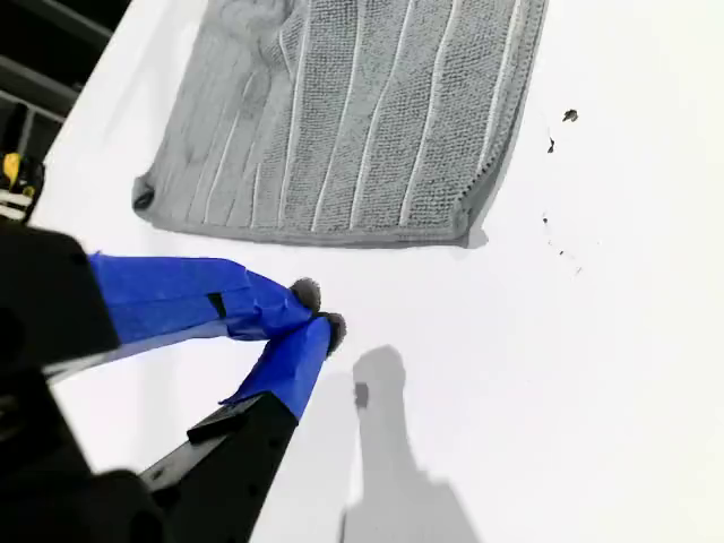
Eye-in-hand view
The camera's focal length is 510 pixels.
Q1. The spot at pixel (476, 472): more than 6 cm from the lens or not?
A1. Yes

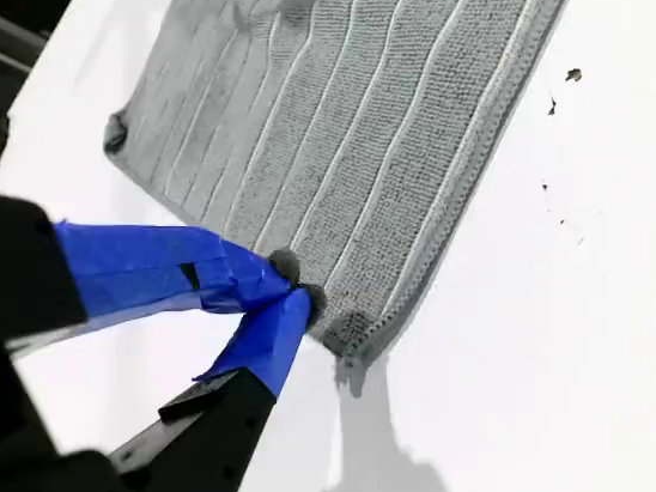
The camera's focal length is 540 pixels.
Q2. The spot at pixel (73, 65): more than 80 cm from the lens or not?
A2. No

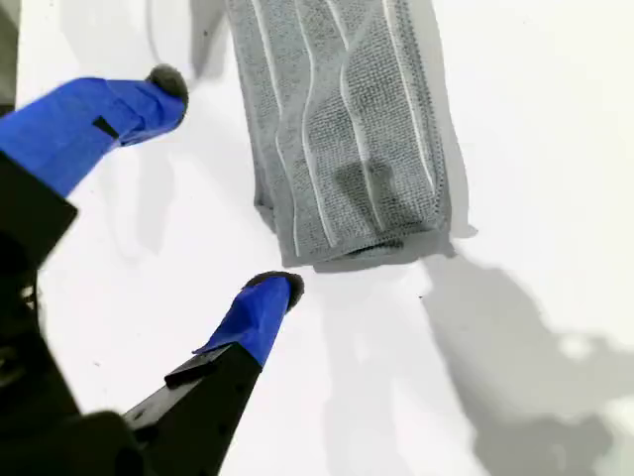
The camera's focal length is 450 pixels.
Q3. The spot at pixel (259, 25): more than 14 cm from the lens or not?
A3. Yes

